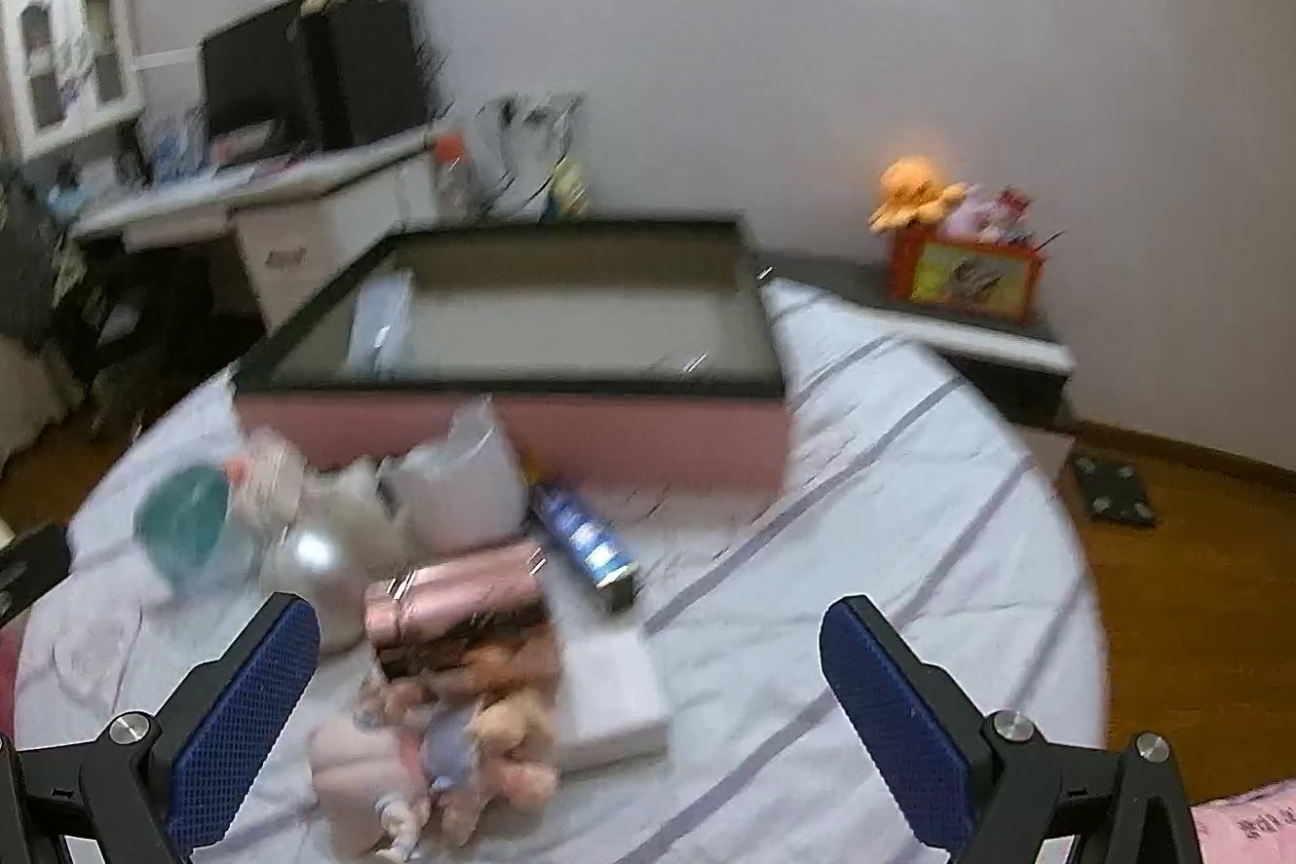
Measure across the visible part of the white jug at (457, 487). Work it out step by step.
True span ≈ 5.8 cm
Edge pixels: (397, 518), (519, 457)
Span in the image = √((519 − 397)² + (518 − 457)²) = 136 px
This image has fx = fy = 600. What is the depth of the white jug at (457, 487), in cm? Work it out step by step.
Depth = focal length × true span / span in the image = 600 × 5.8 / 136 = 25.6 cm
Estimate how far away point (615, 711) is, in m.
0.17
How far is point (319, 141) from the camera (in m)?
1.21
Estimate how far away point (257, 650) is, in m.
0.08
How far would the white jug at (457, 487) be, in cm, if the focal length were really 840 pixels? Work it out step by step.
Depth = focal length × true span / span in the image = 840 × 5.8 / 136 = 35.8 cm
